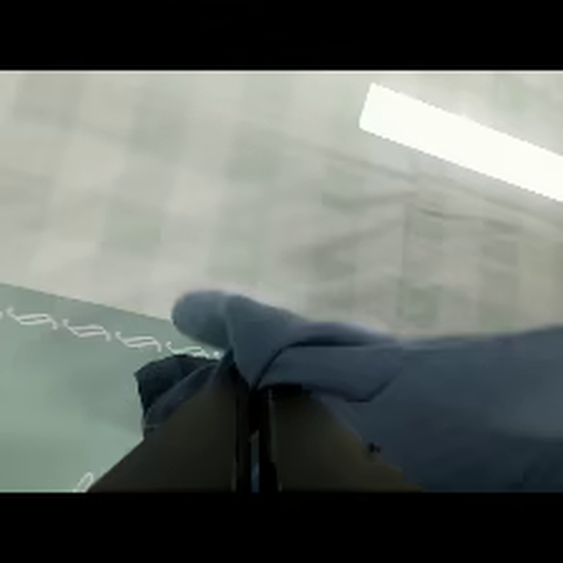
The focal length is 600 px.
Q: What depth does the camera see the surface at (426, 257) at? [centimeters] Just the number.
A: 50.1
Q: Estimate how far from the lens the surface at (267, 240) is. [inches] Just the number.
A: 17.9
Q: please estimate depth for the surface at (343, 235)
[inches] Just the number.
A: 18.8
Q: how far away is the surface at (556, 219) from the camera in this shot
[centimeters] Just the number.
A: 56.0
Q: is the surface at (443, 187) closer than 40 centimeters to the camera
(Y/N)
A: N.
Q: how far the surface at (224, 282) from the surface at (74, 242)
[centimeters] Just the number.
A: 10.7
